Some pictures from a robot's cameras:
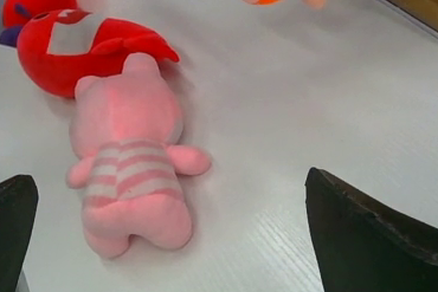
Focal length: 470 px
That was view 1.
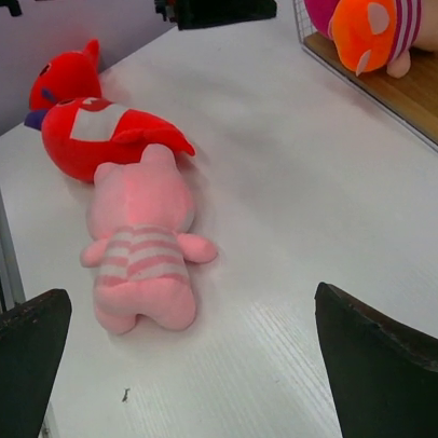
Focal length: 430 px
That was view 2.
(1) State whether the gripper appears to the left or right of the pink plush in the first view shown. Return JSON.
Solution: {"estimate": "right"}
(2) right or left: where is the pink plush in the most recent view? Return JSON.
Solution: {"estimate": "left"}
